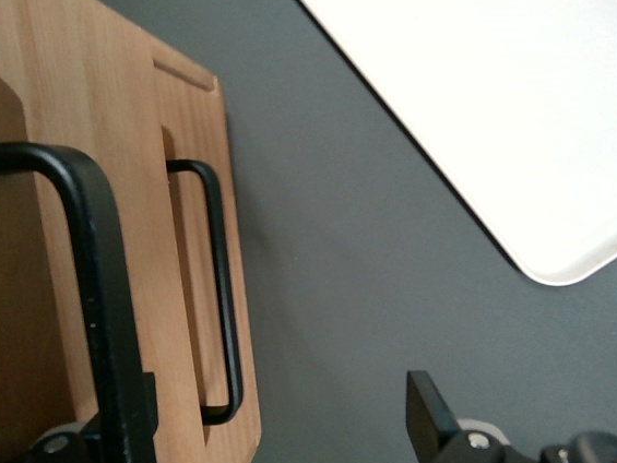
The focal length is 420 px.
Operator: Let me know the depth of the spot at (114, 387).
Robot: 104 millimeters
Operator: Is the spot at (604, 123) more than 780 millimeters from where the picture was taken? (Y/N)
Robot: N
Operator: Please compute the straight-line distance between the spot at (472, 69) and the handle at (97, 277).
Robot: 332 millimeters
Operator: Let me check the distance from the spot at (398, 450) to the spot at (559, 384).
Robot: 157 millimeters
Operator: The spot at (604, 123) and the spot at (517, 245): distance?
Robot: 114 millimeters
